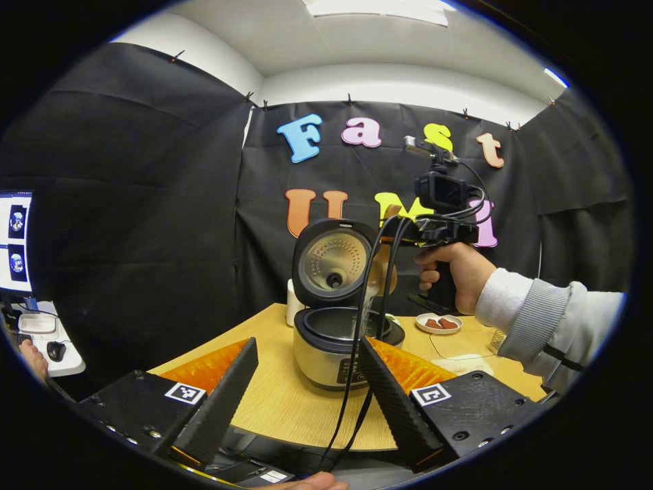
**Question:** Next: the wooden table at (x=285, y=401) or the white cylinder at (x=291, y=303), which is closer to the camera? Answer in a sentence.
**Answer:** Weighing the wooden table at (x=285, y=401) against the white cylinder at (x=291, y=303) for camera distance, the nearer is the wooden table.

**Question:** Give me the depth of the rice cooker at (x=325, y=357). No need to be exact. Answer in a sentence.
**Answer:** The depth of the rice cooker at (x=325, y=357) is 34 centimeters.

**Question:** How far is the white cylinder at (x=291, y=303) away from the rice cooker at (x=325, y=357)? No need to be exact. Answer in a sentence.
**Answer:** The real-world distance between the white cylinder at (x=291, y=303) and the rice cooker at (x=325, y=357) is approximately 39 centimeters.

